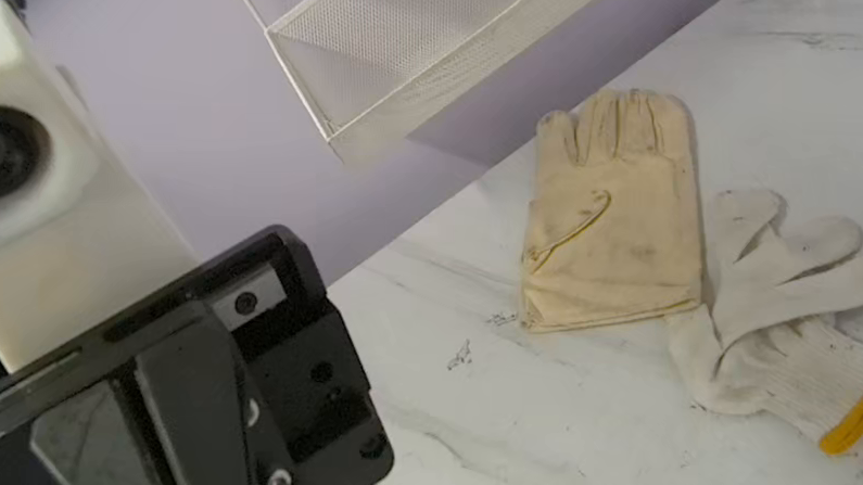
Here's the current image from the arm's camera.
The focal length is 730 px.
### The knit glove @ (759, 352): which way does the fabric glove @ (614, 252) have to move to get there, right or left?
right

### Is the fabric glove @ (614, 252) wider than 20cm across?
No.

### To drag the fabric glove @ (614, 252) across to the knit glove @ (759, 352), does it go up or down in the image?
down

